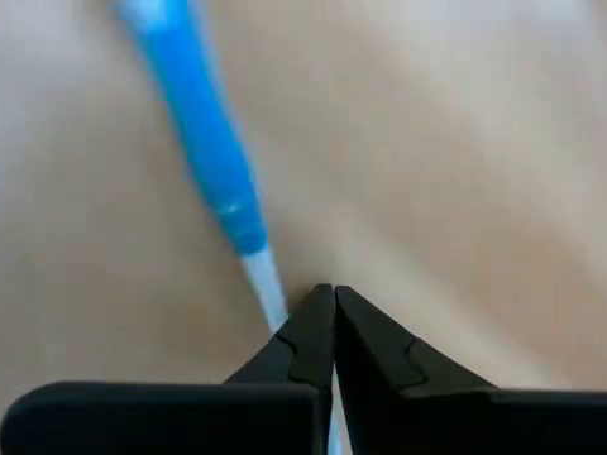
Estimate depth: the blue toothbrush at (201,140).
8.7 cm or so.
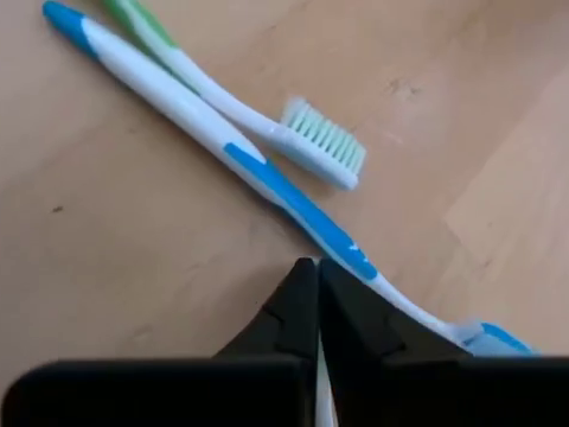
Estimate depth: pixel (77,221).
9.9 cm or so.
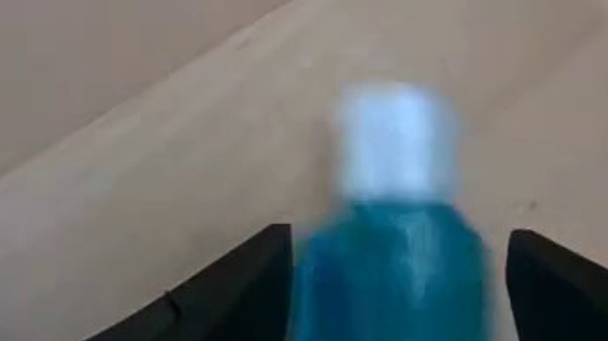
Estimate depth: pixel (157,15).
11.5 cm or so.
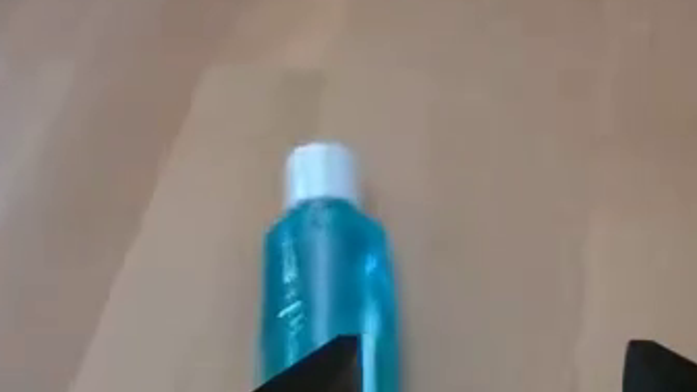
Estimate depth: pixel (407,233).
20.3 cm or so.
